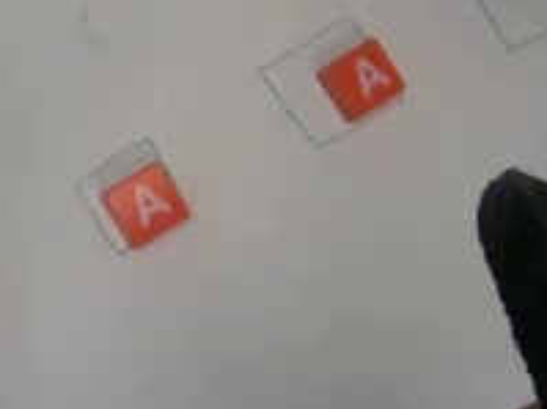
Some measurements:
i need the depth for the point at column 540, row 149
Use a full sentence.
The camera depth at the point at column 540, row 149 is 19.3 inches.

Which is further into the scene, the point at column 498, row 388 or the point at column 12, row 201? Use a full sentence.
When the point at column 498, row 388 and the point at column 12, row 201 are compared by camera distance, the farther is the point at column 498, row 388.

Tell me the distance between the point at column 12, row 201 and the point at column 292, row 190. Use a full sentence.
The distance separating the point at column 12, row 201 and the point at column 292, row 190 is roughly 5.3 inches.

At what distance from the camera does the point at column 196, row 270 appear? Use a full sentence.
The point at column 196, row 270 is at a depth of 16.6 inches.

